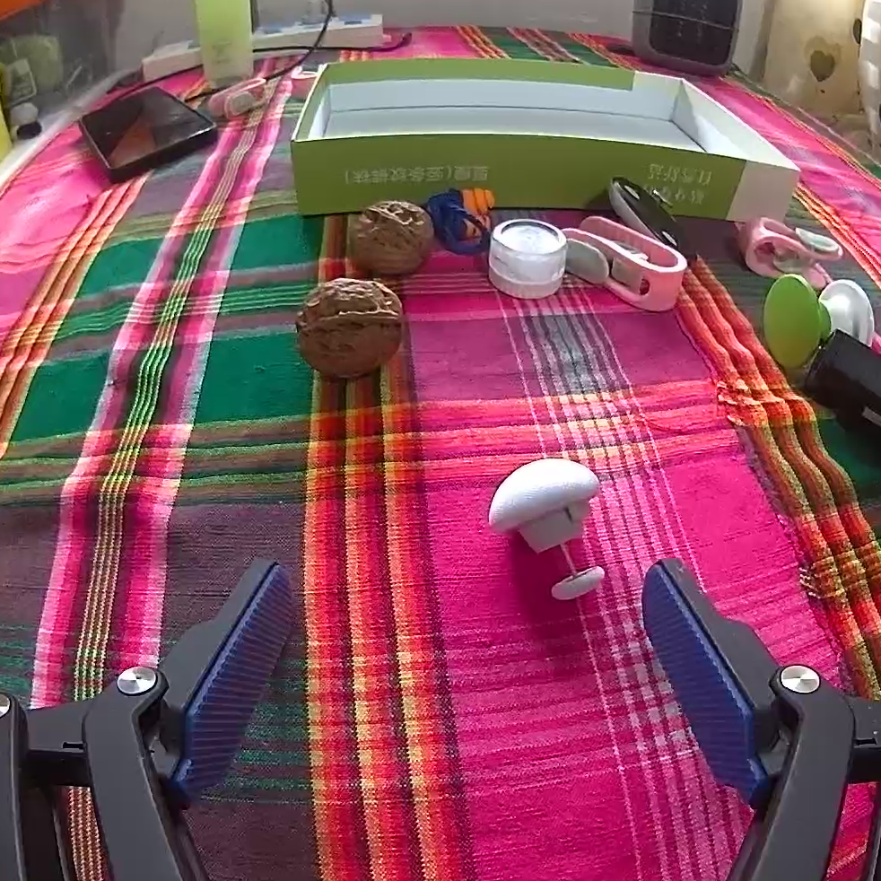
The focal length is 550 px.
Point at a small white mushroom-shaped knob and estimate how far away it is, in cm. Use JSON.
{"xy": [544, 501], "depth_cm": 11.4}
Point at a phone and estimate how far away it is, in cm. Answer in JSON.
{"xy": [144, 129], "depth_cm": 28.7}
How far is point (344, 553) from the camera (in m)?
0.128
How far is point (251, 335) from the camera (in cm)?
17.5
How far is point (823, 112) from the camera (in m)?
0.633
